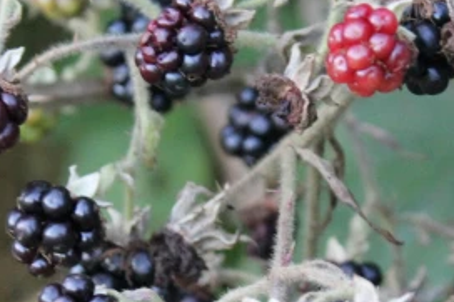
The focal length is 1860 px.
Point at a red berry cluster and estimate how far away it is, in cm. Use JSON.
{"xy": [368, 50], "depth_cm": 30.2}
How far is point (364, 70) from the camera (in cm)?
30.2
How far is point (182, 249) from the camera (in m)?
0.328
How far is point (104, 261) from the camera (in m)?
0.328
